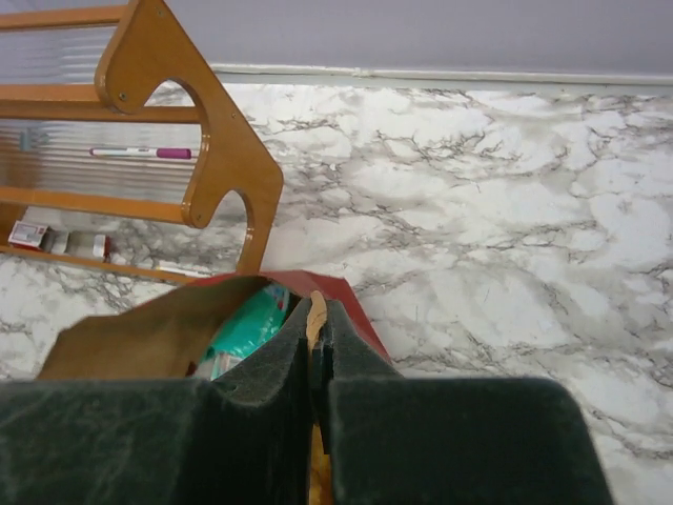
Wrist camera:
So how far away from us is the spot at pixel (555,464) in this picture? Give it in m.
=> Looks like 0.031 m.
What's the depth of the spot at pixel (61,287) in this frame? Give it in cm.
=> I'd estimate 64.1 cm.
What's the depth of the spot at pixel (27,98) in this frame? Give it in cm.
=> It's about 34.0 cm away.
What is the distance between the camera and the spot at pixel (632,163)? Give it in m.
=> 0.491 m or so.
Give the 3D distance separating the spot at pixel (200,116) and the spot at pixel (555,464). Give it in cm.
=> That's roughly 44.8 cm.
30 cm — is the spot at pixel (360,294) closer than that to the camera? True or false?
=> False
